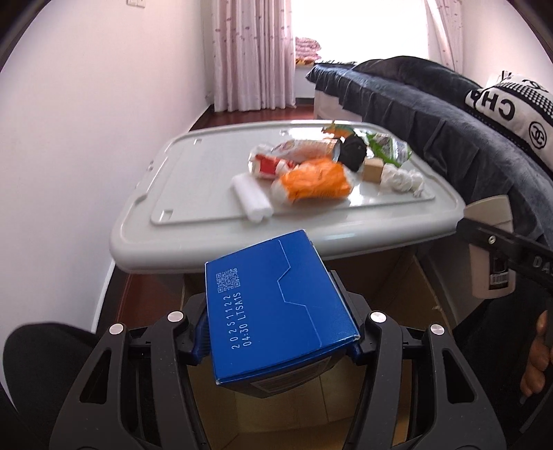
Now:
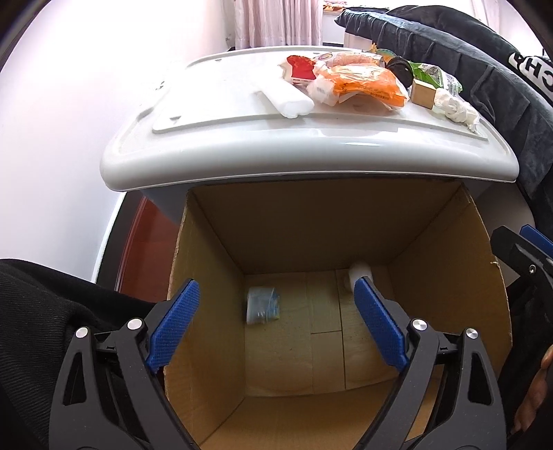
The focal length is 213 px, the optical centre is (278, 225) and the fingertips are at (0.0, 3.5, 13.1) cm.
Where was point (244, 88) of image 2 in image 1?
[222, 182]
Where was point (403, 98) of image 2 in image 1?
[349, 188]
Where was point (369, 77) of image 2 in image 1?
[317, 179]
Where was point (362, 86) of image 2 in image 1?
[310, 191]
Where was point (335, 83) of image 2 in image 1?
[290, 191]
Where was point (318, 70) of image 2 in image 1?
[279, 172]
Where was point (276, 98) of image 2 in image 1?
[245, 205]
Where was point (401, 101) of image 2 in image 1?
[347, 191]
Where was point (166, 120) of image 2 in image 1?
[161, 212]
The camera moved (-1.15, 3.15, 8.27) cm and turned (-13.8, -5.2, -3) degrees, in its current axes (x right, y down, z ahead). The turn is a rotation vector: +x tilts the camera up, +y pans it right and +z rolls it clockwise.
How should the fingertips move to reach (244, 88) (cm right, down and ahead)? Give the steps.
Match in image 1: (222, 182)
Lens distortion: too large to triangulate
Depth by eye ≈ 25.5 cm
Right of the camera ≈ -4.8 cm
Down from the camera ≈ -19.5 cm
From the fingertips = (right, down, depth) − fingertips = (-4.8, -19.5, 25.5) − (0.0, 3.5, 13.1) = (-4.8, -23.0, 12.4) cm
Would the fingertips close on that exact spot? no
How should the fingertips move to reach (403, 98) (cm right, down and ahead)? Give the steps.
Match in image 1: (349, 188)
Lens distortion: too large to triangulate
Depth by eye ≈ 18.3 cm
Right of the camera ≈ 14.7 cm
Down from the camera ≈ -14.9 cm
From the fingertips = (right, down, depth) − fingertips = (14.7, -14.9, 18.3) − (0.0, 3.5, 13.1) = (14.7, -18.4, 5.2) cm
Would the fingertips close on that exact spot? no
